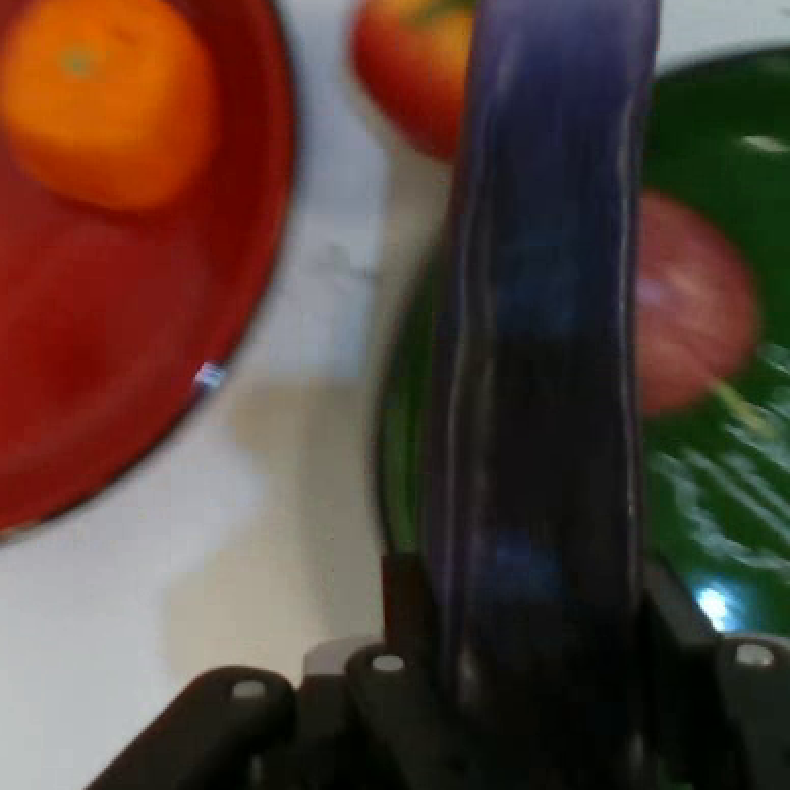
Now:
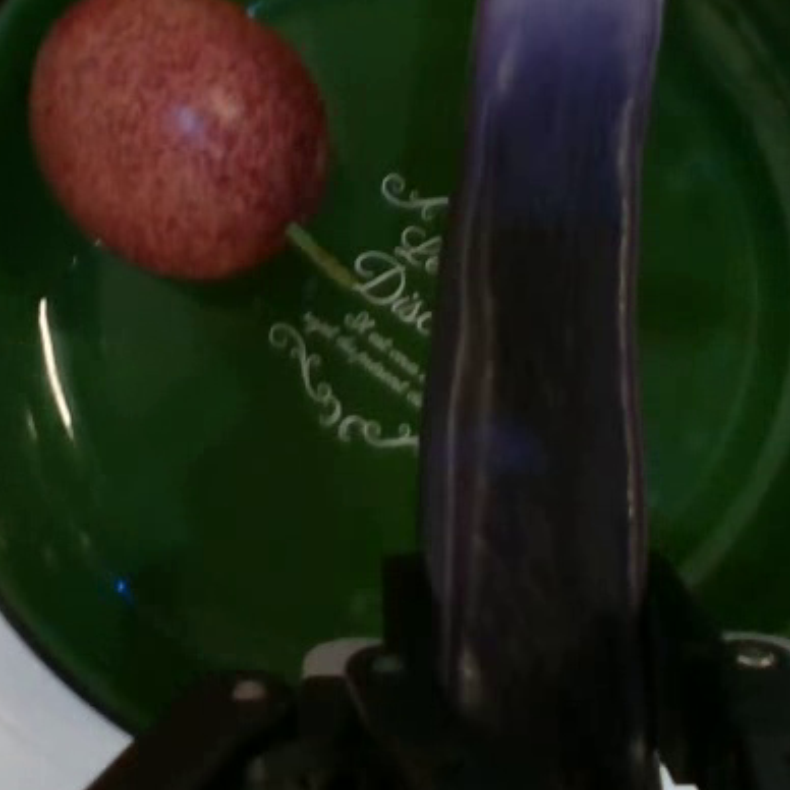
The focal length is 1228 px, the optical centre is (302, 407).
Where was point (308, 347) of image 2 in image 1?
[694, 480]
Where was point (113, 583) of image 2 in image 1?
hidden
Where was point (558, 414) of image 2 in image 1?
moved
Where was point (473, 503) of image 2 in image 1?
moved
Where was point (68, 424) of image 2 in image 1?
hidden
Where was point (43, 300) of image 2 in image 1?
hidden
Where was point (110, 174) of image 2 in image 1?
hidden
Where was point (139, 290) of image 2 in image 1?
hidden
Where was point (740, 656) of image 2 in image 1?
on the gripper
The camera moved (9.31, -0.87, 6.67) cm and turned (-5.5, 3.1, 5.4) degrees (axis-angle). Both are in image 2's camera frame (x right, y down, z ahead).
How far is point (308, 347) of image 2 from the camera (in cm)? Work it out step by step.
Same point in image 1: (694, 480)
Lens distortion: small
Without the rotation = (694, 480) rotated by (5.5, -3.1, -5.4) degrees = (622, 328)
Shift in x = 622 - 308 = 314 px
Pixels from centre = 622 - 302 = 320 px
Depth = (focal length * move right - pixels from centre * move ahead) / shift = (1228 * 9.31 - 320 * 6.67) / 314 = (11432.68 - 2134.4) / 314 = 9298.28 / 314 = 29.6 cm
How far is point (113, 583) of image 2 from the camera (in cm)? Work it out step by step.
Same point in image 1: hidden, so can't triangulate
Depth by eye ~ 30.1 cm
